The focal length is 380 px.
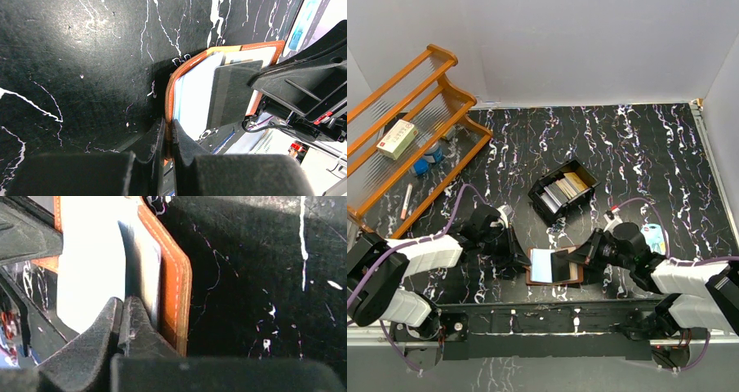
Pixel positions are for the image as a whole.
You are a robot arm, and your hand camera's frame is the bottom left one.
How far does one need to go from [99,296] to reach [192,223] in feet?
0.243

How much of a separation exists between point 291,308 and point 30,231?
16.0cm

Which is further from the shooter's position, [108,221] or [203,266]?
[108,221]

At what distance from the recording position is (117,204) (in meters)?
0.176

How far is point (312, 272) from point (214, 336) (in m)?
0.056

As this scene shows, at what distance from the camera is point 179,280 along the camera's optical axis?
0.425 feet

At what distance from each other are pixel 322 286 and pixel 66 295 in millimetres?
163

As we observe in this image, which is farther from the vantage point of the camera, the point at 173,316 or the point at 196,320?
the point at 196,320

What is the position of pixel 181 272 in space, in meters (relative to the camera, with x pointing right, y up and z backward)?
(0.003, 0.007, -0.128)

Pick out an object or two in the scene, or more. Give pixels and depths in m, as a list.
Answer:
- holder (174, 278): 0.133 m

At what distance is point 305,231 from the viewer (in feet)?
0.379

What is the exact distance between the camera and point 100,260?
0.194m

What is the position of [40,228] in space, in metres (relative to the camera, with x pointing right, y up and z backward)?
(-0.080, 0.039, -0.218)

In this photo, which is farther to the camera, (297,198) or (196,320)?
(196,320)

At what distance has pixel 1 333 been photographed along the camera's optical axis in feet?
1.793

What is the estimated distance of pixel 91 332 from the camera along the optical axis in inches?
4.01

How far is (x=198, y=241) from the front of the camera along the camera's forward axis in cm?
15.4

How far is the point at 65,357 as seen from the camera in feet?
0.275
